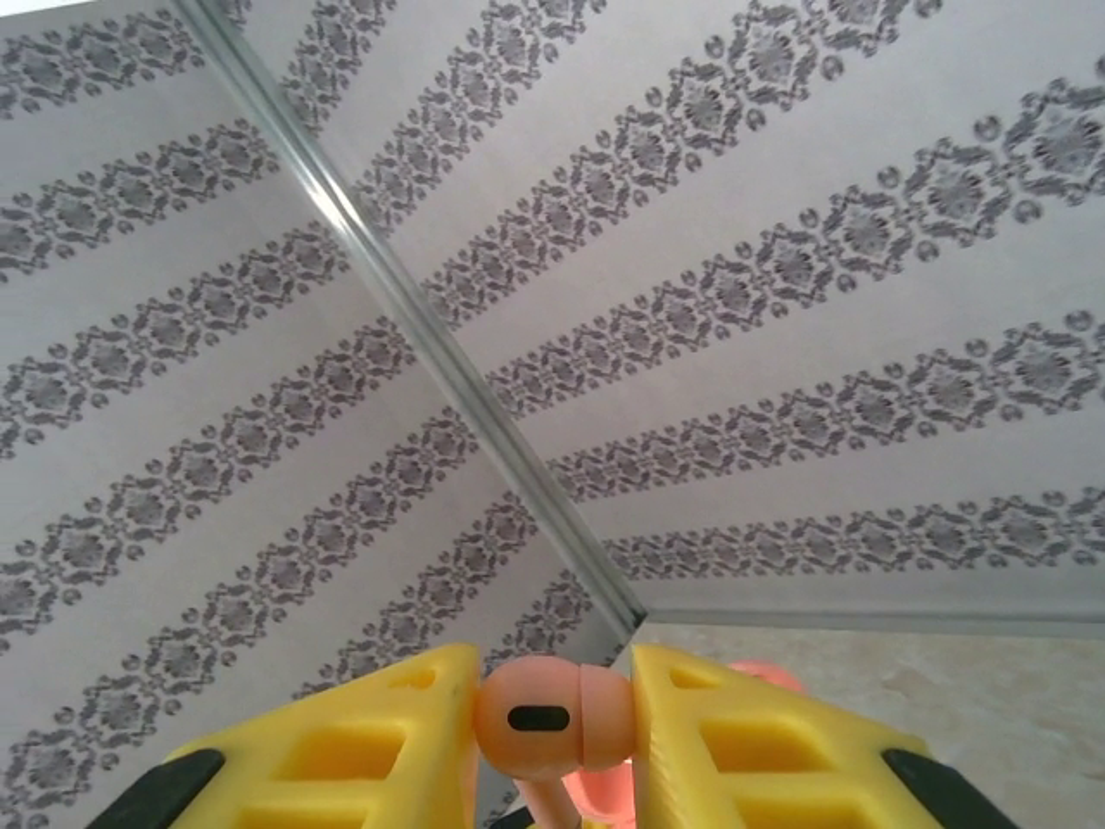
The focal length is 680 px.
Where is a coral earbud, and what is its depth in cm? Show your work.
Pixel: (549, 715)
Edge pixels: (488, 680), (603, 768)
Apparent size = √((603 − 488)² + (768 − 680)²) = 145 px
Real size ≈ 1.8 cm
Depth = focal length × real size / apparent size = 680 × 1.8 / 145 = 8.4 cm
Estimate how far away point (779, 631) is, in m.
0.705
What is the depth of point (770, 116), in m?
0.467
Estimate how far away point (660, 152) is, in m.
0.535
